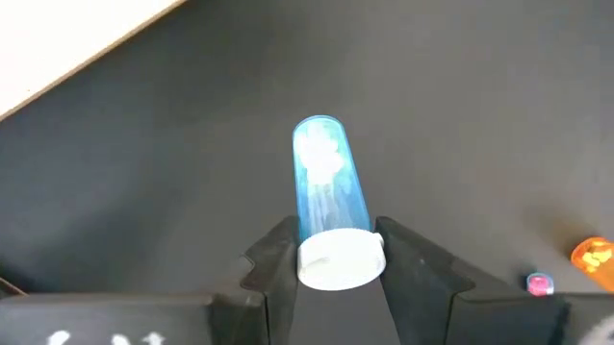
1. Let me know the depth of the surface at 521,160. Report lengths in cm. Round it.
26 cm
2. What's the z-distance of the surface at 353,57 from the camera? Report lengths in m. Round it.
0.21 m
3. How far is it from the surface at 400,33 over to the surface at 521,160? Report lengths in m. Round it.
0.16 m
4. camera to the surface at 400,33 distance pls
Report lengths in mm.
204 mm
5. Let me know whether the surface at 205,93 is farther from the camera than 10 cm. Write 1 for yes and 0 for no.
1
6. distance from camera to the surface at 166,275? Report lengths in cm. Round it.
27 cm
